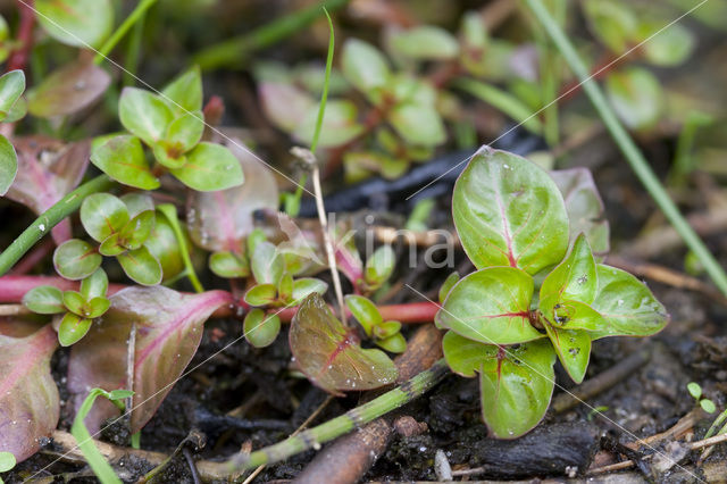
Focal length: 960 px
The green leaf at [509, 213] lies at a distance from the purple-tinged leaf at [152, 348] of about 49mm.
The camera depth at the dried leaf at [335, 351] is 119mm.
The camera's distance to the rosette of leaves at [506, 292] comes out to 119mm.
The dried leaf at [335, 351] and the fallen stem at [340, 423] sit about 10mm from each other.
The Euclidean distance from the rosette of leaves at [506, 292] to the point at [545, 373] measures 11mm.
